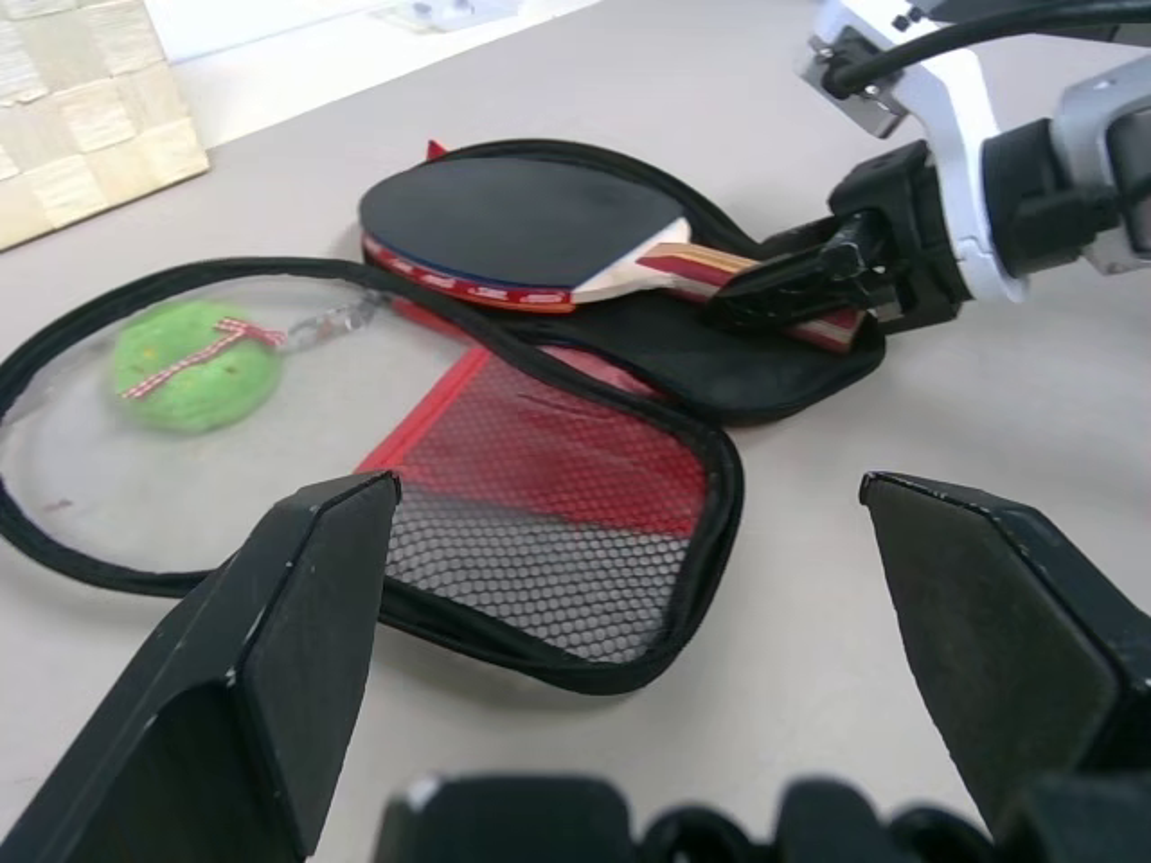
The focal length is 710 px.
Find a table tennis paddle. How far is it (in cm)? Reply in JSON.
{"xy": [526, 234], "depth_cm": 31.9}
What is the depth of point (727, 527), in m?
0.21
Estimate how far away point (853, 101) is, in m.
0.23
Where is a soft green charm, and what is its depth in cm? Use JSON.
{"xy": [193, 367], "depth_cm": 25.7}
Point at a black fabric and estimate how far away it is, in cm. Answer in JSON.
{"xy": [421, 610], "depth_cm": 17.8}
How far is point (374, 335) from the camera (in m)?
0.28
